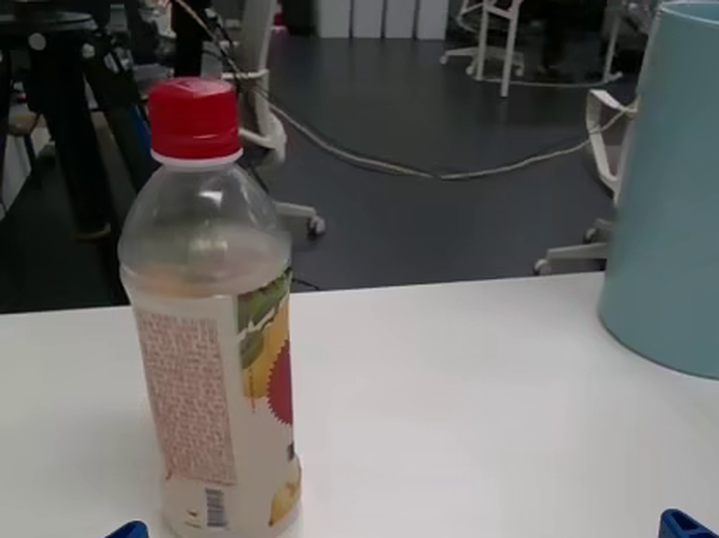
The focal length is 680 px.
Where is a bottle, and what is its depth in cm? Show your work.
Location: (211, 326)
Edge pixels: (136, 319), (289, 312)
Size in the image = sqrt((289 - 136)^2 + (319 - 312)^2) = 153 px
True size ≈ 6.0 cm
Distance = focal length * true size / size in the image = 680 * 6.0 / 153 = 26.7 cm
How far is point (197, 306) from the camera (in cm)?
25.0
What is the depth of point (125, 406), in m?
0.410
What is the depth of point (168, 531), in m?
0.330
